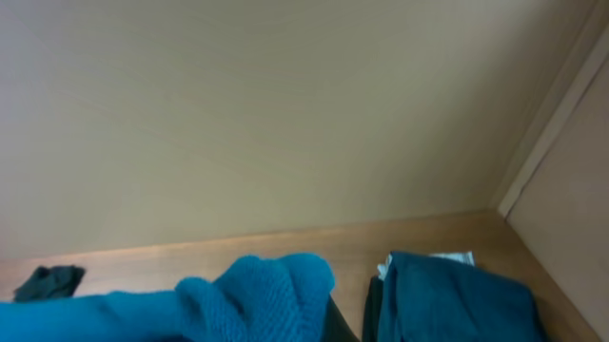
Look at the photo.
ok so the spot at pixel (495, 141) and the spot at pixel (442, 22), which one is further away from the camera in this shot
spot at pixel (495, 141)
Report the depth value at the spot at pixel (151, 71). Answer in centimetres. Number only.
54.1
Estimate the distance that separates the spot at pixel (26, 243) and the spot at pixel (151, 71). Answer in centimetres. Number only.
66.1
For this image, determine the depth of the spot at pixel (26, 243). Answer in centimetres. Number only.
81.7
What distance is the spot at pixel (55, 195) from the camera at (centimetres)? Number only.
71.1
